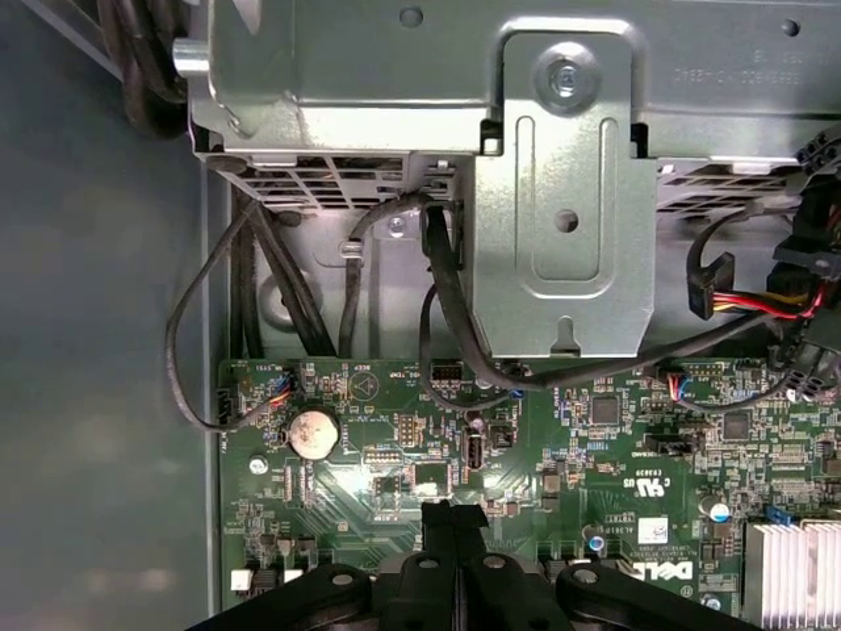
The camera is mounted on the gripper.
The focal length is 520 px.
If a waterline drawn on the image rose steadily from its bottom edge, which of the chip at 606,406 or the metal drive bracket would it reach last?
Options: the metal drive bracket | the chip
the metal drive bracket
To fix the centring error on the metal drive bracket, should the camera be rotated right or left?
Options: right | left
right
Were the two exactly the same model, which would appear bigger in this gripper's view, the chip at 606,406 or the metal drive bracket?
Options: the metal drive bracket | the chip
the metal drive bracket
